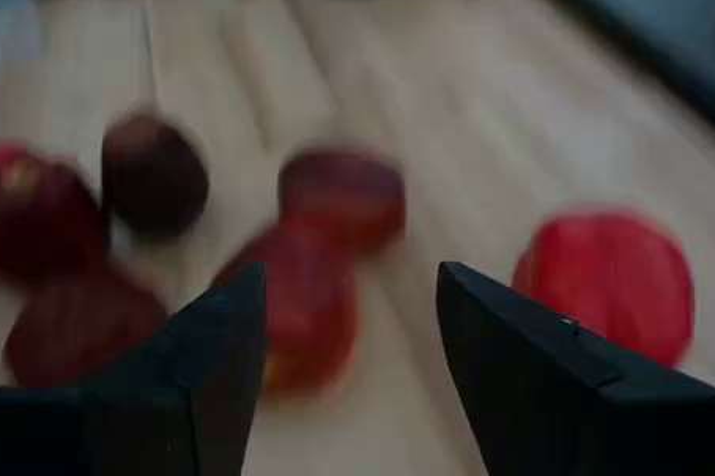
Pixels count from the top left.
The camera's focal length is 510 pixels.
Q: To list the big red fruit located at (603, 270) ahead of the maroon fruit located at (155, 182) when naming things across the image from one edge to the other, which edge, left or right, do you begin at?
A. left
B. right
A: B
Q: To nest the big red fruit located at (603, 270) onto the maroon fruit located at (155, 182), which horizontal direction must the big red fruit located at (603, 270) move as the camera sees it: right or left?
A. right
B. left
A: B
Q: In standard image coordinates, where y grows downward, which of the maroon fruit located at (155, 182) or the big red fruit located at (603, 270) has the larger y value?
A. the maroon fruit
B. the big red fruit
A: B
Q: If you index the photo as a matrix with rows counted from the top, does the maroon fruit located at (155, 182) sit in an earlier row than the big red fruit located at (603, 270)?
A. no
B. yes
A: B
